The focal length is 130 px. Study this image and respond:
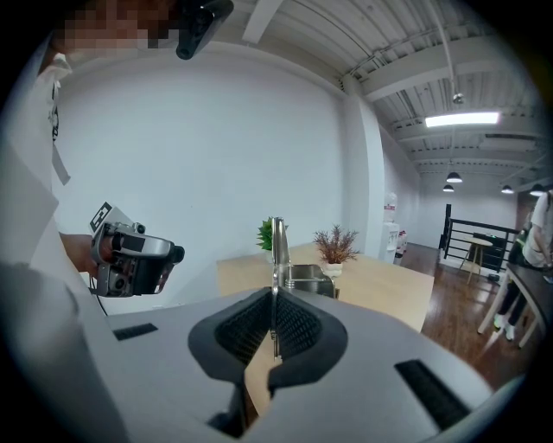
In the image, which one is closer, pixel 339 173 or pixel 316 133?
pixel 316 133

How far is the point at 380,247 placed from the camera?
168.8 cm

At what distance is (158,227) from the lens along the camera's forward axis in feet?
2.238

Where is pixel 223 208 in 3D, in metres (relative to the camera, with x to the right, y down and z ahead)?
(-0.349, -0.101, 0.865)

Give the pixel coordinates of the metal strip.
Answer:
(278, 251)

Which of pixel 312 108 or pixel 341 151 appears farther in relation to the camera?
pixel 341 151

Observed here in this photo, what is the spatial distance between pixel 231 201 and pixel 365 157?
1516 mm

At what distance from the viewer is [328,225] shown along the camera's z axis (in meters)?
1.355

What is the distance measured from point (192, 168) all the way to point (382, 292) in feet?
4.145

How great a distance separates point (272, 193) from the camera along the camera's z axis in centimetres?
101.7

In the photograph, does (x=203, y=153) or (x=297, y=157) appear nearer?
(x=203, y=153)

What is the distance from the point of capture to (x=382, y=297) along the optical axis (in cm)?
42.5

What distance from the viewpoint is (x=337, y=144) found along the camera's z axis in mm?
1304

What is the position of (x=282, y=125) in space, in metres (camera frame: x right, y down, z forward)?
(0.071, -0.845, 0.975)

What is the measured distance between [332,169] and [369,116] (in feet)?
3.372

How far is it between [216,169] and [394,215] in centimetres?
248.0

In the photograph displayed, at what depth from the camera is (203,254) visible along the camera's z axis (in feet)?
2.744

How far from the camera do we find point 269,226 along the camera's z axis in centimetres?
76.9
